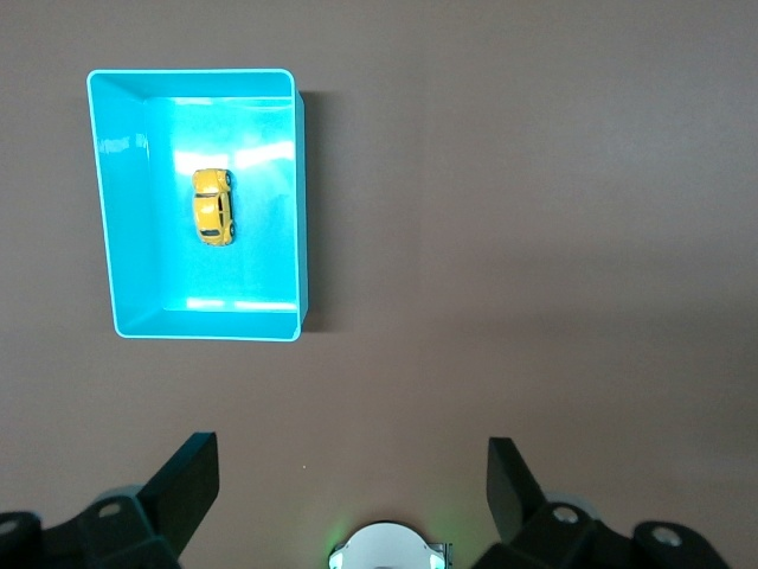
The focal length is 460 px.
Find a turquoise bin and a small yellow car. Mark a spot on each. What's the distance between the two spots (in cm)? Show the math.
Turquoise bin: at (164, 125), depth ≈ 62.6 cm
Small yellow car: at (211, 183), depth ≈ 61.4 cm
Offset in the image plane ≈ 10.8 cm
Depth offset = 62.6 - 61.4 = 1.2 cm
Total distance = sqrt(offset in the image plane^2 + depth offset^2) = sqrt(10.8^2 + 1.2^2) = 10.9 cm
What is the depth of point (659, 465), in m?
0.71
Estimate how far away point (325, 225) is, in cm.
64.6
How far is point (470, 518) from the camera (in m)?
0.73
